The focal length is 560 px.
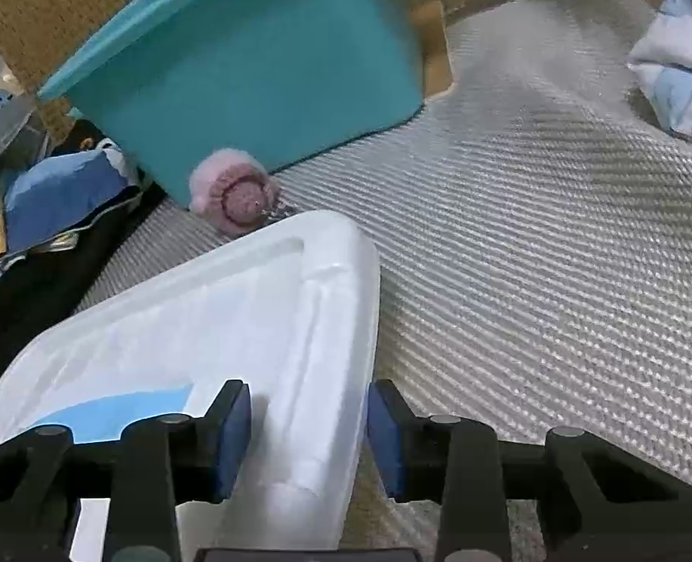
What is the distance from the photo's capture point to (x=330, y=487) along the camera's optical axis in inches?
4.81

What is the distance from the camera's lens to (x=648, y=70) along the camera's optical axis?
219mm

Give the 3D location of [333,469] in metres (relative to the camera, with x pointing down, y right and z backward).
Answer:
(0.044, -0.002, -0.126)

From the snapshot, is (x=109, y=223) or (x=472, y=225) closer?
(x=472, y=225)

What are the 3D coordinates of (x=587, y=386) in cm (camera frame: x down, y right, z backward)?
(3.4, 7.9, -16.9)

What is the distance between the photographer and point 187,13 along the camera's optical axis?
301 mm

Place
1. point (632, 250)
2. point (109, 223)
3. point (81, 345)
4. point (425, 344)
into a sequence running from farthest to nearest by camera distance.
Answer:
point (109, 223) > point (81, 345) > point (425, 344) > point (632, 250)

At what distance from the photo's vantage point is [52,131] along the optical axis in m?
0.640

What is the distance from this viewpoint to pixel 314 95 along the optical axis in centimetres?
34.8

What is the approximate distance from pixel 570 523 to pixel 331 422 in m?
0.073

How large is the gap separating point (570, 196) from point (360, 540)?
0.540ft

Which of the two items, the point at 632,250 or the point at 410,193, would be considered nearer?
the point at 632,250

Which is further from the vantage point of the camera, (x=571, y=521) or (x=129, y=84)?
(x=129, y=84)

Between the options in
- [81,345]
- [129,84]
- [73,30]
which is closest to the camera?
[81,345]

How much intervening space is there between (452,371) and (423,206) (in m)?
0.106

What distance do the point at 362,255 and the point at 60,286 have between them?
0.349m

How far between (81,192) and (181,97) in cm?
19.5

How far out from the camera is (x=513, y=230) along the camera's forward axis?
23.7 centimetres

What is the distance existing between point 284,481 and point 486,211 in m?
0.174

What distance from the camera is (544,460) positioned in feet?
0.287

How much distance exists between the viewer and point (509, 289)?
0.217m

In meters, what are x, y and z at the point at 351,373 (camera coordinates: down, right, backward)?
(0.024, 0.001, -0.146)

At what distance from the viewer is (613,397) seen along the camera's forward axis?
161 millimetres
